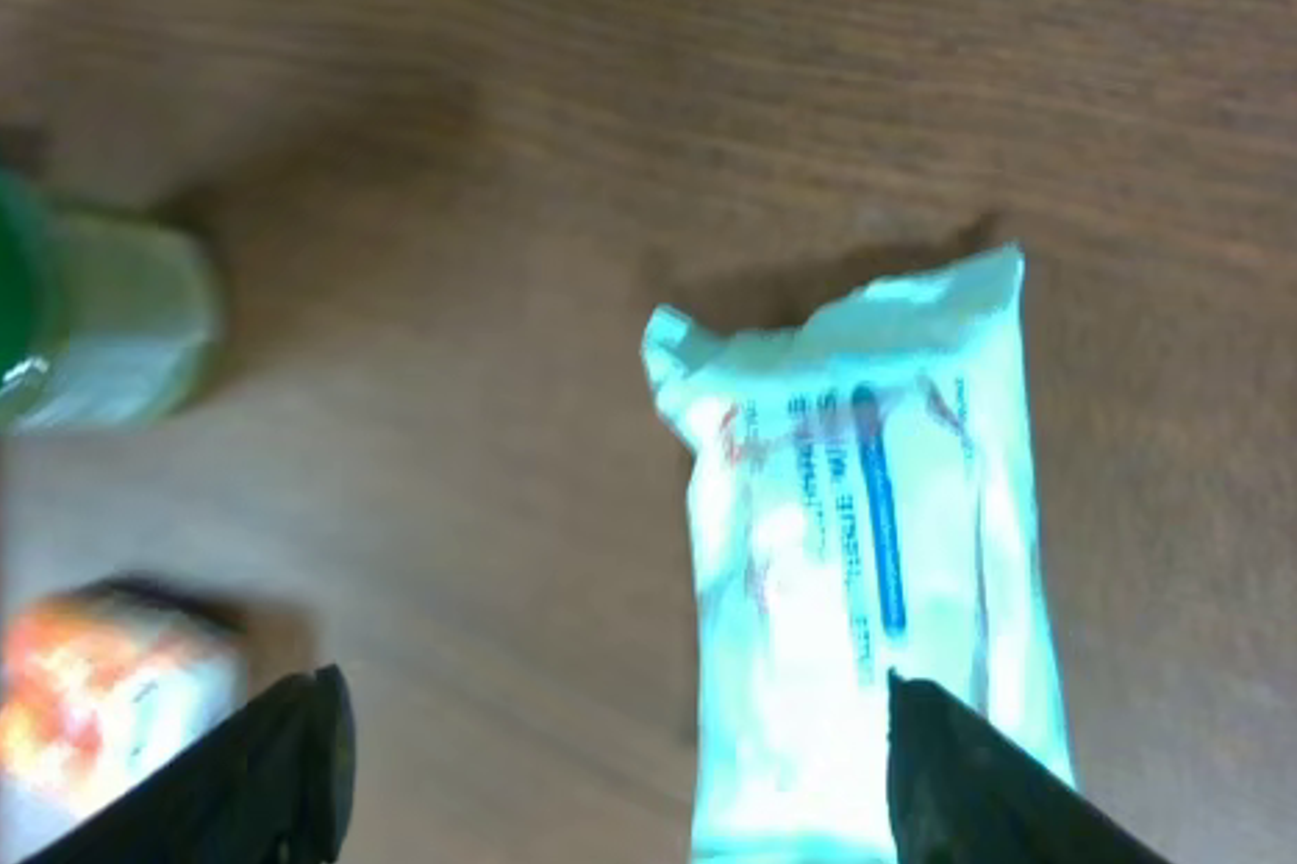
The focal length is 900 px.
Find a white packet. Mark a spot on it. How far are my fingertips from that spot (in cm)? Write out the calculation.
Where the fingertips would meet: pixel (592, 731), depth ≈ 9.5 cm
White packet: pixel (845, 418), depth ≈ 17.8 cm
Ahead = object depth − fingertip depth = 17.8 − 9.5 = 8.3 cm
Right of the fingertips ≈ 5.0 cm
Down from the fingertips ≈ -3.1 cm
Distance = √(ahead² + right² + down²) = √(8.3² + 5.0² + (-3.1)²) = 10.2 cm
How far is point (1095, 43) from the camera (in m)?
0.194
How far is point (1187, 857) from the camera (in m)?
0.184
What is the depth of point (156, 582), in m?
0.283
